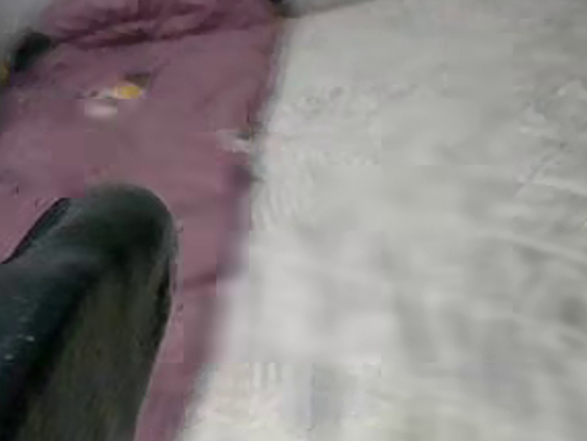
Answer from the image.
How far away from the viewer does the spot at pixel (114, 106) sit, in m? 1.230 metres or so.
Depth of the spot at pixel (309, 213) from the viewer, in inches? About 34.7 inches.
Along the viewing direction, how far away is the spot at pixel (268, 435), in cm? The depth is 62.7 centimetres.
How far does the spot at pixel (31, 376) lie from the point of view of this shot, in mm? Roughly 68 millimetres.
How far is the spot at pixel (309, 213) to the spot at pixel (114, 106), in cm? Around 46.9 centimetres.
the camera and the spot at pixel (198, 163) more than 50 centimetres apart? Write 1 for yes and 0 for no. 1
